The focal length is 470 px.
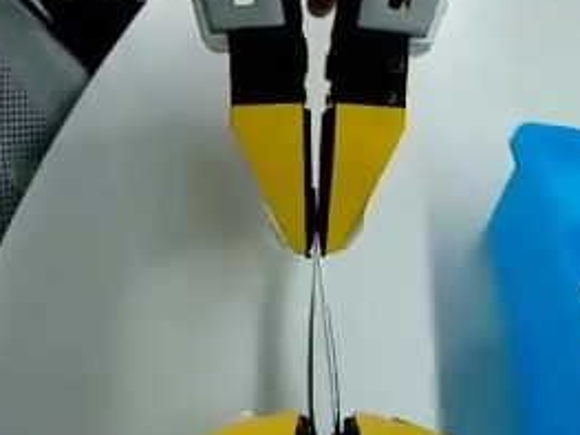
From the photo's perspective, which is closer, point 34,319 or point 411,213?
point 34,319

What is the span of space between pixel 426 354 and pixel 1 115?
0.773 feet

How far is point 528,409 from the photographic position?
5.34 inches

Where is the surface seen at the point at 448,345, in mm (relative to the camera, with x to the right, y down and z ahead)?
(58, 48, 161)

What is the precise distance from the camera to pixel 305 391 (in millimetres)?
151

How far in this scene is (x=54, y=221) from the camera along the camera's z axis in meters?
0.193

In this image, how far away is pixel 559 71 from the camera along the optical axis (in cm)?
27.7

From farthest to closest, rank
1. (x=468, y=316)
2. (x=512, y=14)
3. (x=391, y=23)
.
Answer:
(x=512, y=14) > (x=468, y=316) > (x=391, y=23)

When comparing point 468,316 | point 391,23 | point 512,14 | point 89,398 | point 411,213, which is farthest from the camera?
point 512,14

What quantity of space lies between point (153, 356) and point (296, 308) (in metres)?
0.056

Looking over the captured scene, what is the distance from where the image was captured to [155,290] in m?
0.174

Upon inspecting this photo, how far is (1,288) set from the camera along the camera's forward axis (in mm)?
171

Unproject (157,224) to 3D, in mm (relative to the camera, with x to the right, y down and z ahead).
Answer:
(-56, 3, 193)

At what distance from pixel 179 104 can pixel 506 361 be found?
0.200m

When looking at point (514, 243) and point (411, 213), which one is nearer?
point (514, 243)

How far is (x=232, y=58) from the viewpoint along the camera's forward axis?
124 millimetres

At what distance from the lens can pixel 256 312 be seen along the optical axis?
0.169m

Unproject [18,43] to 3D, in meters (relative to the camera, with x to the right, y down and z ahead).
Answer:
(-0.154, -0.095, 0.216)

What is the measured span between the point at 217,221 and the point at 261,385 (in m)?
0.072

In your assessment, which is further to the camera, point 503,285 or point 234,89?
point 503,285

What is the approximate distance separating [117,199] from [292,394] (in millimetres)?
114

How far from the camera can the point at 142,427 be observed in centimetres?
14.1

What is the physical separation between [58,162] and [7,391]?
117 millimetres
